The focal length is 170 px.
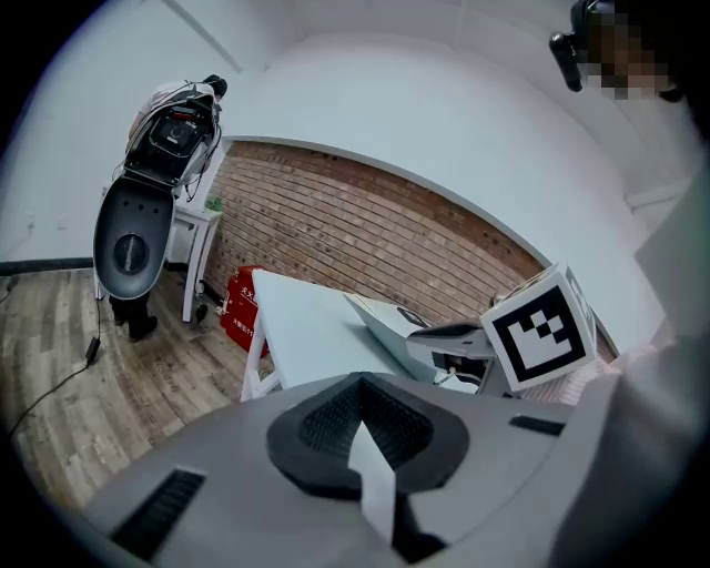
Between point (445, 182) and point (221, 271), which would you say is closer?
point (445, 182)

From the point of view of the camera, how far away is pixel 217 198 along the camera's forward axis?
101.8 centimetres

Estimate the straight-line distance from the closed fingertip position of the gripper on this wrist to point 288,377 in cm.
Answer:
11.6

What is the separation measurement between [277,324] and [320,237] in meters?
0.855

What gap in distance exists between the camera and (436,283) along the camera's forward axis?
35.88 inches

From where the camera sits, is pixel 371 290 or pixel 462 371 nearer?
pixel 462 371

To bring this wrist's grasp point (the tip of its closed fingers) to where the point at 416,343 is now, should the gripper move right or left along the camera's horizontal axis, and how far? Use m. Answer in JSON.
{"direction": "right", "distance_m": 0.066}

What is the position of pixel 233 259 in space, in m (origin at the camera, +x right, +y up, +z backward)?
(-0.994, 0.212, -1.175)

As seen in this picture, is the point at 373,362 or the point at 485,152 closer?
the point at 373,362

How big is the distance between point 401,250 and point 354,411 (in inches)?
36.51

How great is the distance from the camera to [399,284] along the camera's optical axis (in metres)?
0.951

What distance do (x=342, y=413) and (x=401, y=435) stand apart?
0.034 meters

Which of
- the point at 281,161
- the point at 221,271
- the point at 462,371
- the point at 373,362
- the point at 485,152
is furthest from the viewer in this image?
the point at 221,271

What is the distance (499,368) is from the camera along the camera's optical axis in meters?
0.100

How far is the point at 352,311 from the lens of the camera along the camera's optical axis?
1.604 ft

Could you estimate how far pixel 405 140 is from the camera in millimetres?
746

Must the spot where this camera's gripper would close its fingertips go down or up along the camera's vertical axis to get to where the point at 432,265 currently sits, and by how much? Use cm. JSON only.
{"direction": "up", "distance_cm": 16.5}

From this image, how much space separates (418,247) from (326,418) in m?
0.967

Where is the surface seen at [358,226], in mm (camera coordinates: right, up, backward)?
(15, 350, -973)

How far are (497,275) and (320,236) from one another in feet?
3.679

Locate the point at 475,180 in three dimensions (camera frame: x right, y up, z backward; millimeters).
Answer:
(635, 561, -698)

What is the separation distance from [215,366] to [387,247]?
127.4cm

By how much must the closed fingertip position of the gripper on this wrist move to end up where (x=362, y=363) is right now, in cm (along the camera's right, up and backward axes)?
(0.2, -7.8, -15.6)

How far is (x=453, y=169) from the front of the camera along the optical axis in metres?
0.716

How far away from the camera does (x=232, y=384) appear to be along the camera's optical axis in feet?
2.481

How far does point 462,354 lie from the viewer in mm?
133

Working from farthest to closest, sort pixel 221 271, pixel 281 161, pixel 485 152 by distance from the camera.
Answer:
pixel 221 271
pixel 281 161
pixel 485 152
